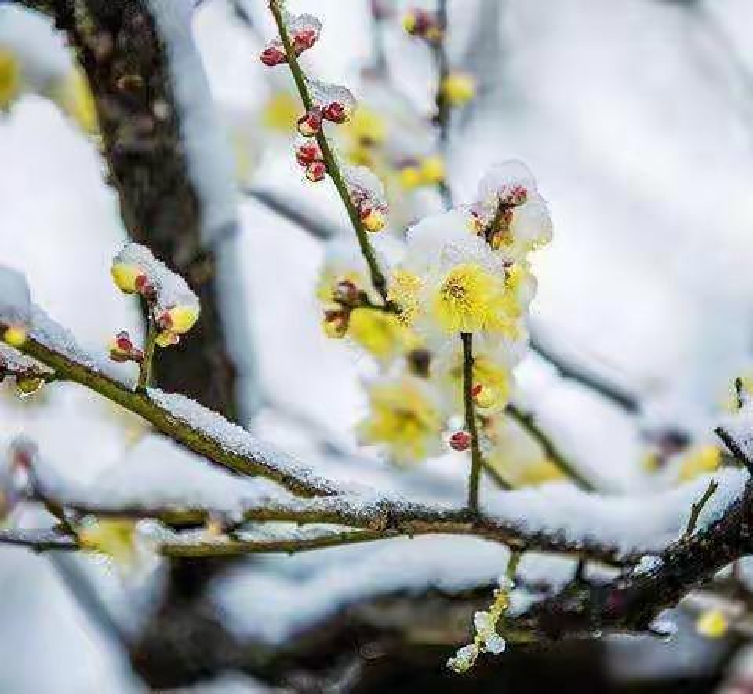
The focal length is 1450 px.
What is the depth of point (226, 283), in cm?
48.8
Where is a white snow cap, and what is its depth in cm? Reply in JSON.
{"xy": [159, 277], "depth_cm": 32.4}
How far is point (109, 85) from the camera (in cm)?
41.3
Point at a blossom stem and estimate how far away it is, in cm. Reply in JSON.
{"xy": [471, 420], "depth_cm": 32.9}
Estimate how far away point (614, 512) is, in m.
0.41
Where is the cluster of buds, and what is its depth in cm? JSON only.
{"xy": [156, 295], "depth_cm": 32.3}
